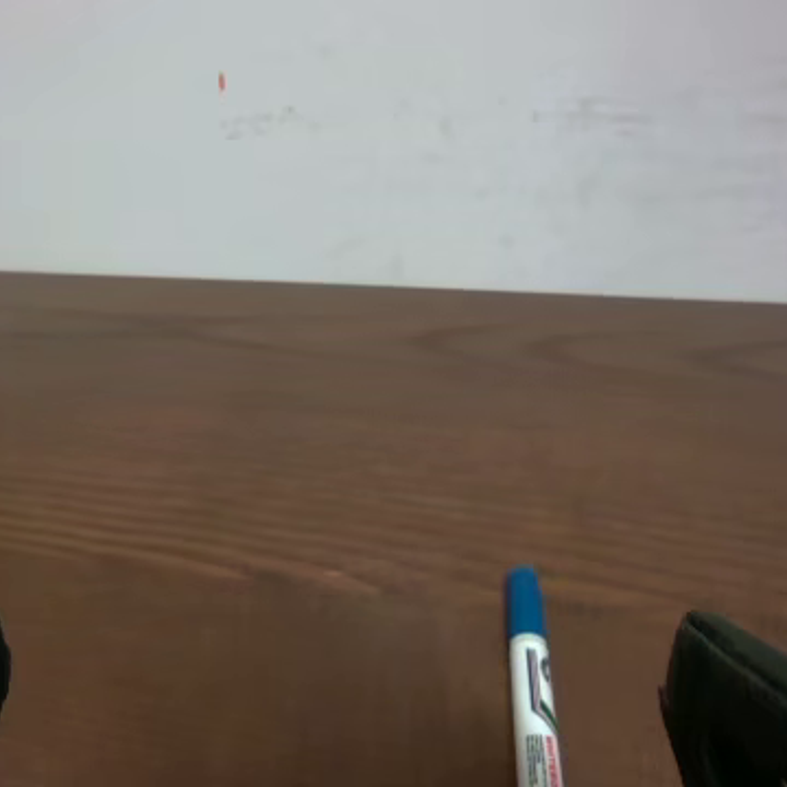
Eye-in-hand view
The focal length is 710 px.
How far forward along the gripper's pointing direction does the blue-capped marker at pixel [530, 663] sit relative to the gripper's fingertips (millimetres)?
Roughly 125 mm

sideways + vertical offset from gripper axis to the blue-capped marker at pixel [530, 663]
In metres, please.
Right 0.08 m and down 0.14 m

